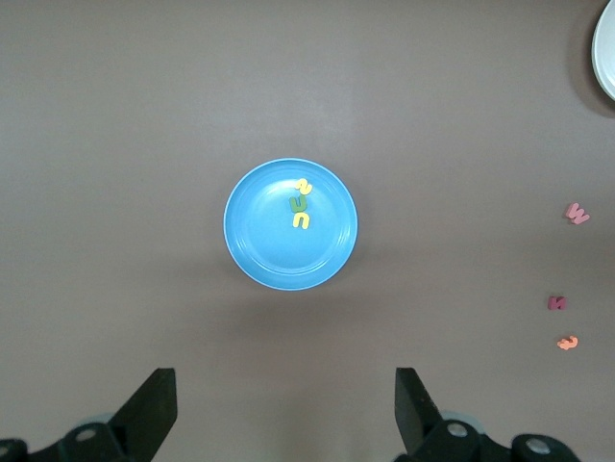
Q1. How far off is pixel column 244, row 305 from whoever took this picture? Give it in centimetres.
A1. 59.0 cm.

Q2. What's the distance to pixel column 108, row 311 from the camera position? Give it in centimetres.
A2. 58.1 cm.

Q3. Which one is closer up, pixel column 550, row 300 or pixel column 94, row 96?
A3. Pixel column 94, row 96.

Q4. What's the camera's distance to pixel column 507, row 377? Give it in centimetres.
A4. 63.5 cm.

Q5. Along the viewing direction, how far away is pixel column 520, row 322? Give it in centimetres.
A5. 62.0 cm.

